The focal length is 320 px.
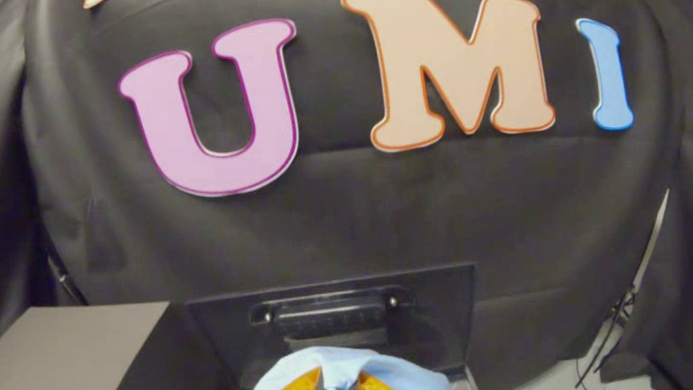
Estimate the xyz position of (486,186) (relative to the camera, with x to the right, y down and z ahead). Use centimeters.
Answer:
(22.7, -2.2, 48.4)

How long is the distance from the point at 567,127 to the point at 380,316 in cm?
47.0

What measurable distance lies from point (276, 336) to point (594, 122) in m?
0.661

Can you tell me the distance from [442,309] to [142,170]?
527 mm

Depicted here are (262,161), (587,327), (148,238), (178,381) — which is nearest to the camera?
(178,381)

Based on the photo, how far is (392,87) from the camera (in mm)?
411

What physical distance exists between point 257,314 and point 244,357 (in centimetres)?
9.9

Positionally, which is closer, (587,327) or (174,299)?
(174,299)

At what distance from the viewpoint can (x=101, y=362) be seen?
220mm

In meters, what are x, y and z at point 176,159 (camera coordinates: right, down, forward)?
(-0.272, -0.076, 0.460)

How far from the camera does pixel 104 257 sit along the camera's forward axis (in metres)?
0.494

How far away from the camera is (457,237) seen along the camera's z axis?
0.519 metres

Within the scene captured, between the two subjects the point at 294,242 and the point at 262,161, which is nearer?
the point at 262,161

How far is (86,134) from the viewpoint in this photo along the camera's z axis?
0.432 meters

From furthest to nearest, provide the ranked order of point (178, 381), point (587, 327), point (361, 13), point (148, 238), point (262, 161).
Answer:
point (587, 327), point (148, 238), point (262, 161), point (361, 13), point (178, 381)

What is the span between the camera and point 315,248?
527 mm

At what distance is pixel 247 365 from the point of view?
0.365m

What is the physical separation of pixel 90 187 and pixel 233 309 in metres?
0.419

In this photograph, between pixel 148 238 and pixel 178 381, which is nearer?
pixel 178 381

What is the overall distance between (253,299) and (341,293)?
0.100 meters

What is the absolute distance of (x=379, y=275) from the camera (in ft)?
1.063

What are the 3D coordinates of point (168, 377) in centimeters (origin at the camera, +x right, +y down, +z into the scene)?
(-21.2, 23.3, 26.6)

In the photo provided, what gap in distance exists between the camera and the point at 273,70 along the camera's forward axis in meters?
0.407
